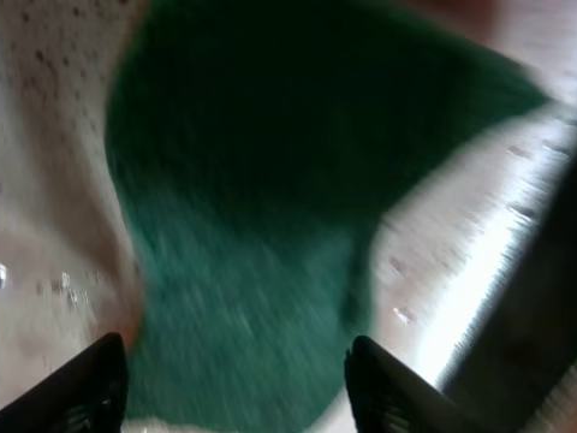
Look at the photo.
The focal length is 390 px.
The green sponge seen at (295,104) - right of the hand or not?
Yep.

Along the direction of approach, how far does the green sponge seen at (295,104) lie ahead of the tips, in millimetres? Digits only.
17

